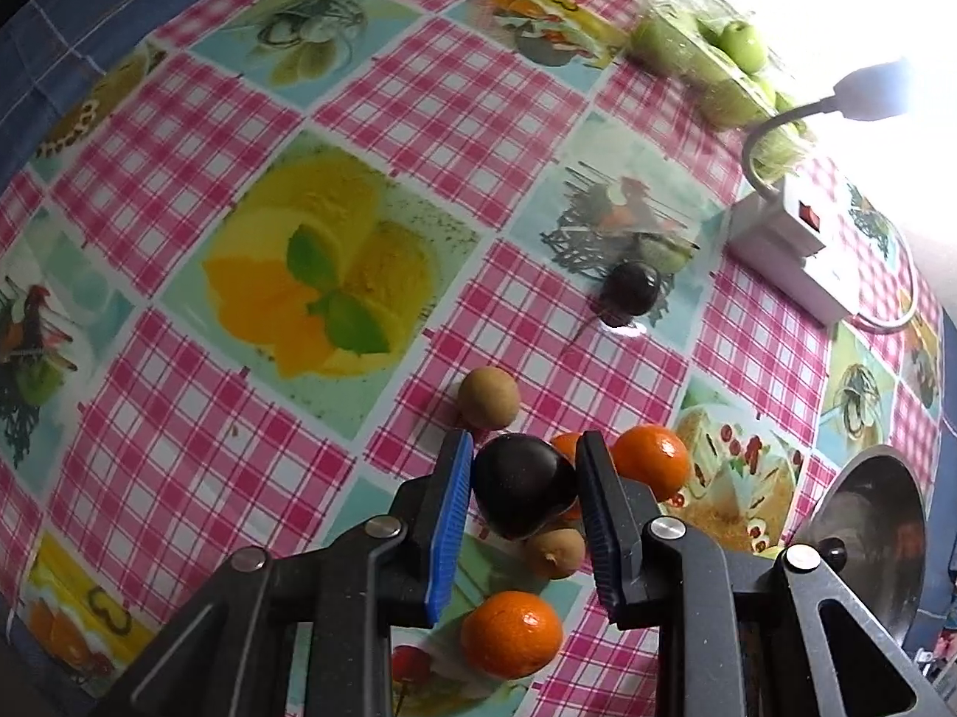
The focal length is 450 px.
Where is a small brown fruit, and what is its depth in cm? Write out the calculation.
Position in the image: (488, 394)
Opposite edges: (489, 366), (489, 429)
Span in pixels = 429 - 366 = 63 px
Physical span: about 2.5 cm
Distance from the camera = focal length * physical span / span in pixels = 450 * 2.5 / 63 = 17.9 cm
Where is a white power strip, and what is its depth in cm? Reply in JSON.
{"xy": [783, 238], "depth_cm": 24.3}
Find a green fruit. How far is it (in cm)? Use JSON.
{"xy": [742, 41], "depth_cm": 28.1}
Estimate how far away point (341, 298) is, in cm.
18.4
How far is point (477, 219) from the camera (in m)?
0.215
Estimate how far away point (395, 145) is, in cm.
21.3
